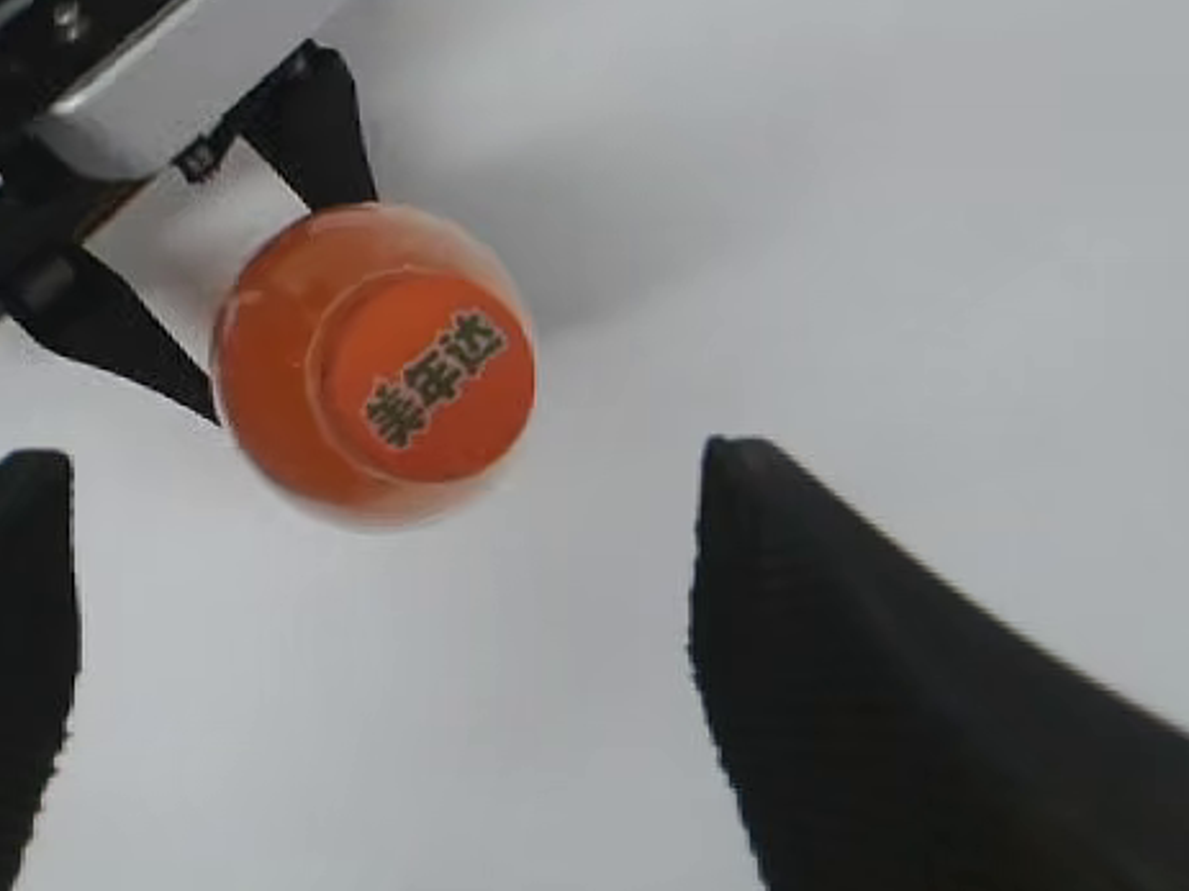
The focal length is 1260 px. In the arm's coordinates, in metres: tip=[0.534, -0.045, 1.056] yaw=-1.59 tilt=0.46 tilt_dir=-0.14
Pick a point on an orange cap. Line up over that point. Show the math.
Orange cap: at (422, 389)
Spot straight below the gripper: (368, 478)
Offset right in the picture ≈ 0.007 m
Offset up in the picture ≈ 0.012 m
Picture right, in the arm's axes = (cos(yaw), sin(yaw)) = (cos(-1.59), sin(-1.59)) = (-0.019, -1.000)
Picture up, in the arm's axes = (-sin(yaw), cos(yaw)) = (1.000, -0.019)
Move = offset right × picture right + offset up × picture up = 0.007 × (-0.019, -1.000) + 0.012 × (1.000, -0.019) = (0.012, -0.007) m
New position = tip + move = (0.534, -0.045) + (0.012, -0.007) = (0.546, -0.052) m
Distance to move = √(0.012² + (-0.007)²) = 0.014 m
Lined up to begin with (within 0.02 m)? 0.014 < 0.02, so yes
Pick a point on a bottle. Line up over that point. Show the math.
Bottle: at (371, 332)
Spot straight below the gripper: (368, 478)
Offset right in the picture ≈ 0.001 m
Offset up in the picture ≈ 0.020 m
Picture right, in the arm's axes = (cos(yaw), sin(yaw)) = (cos(-1.59), sin(-1.59)) = (-0.019, -1.000)
Picture up, in the arm's axes = (-sin(yaw), cos(yaw)) = (1.000, -0.019)
Move = offset right × picture right + offset up × picture up = 0.001 × (-0.019, -1.000) + 0.020 × (1.000, -0.019) = (0.020, -0.001) m
New position = tip + move = (0.534, -0.045) + (0.020, -0.001) = (0.554, -0.046) m
Distance to move = √(0.020² + (-0.001)²) = 0.02002 m
Lined up to begin with (within 0.02 m)? 0.02002 ≥ 0.02, so no
